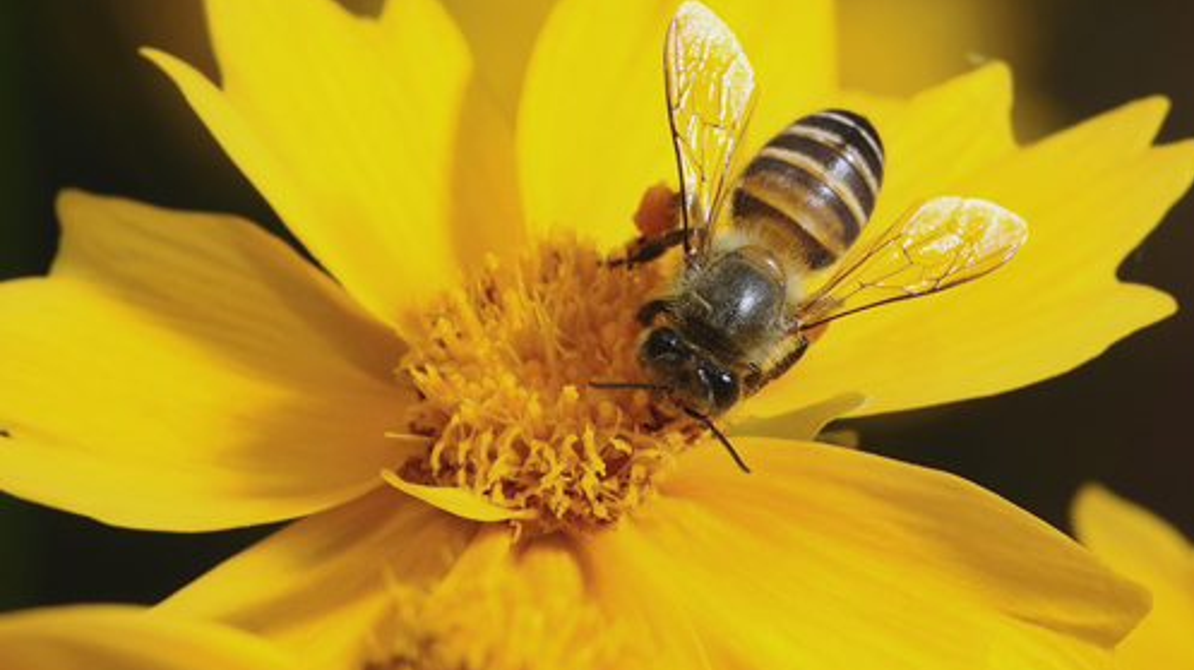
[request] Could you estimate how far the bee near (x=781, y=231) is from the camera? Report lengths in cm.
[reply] Roughly 9.1cm.
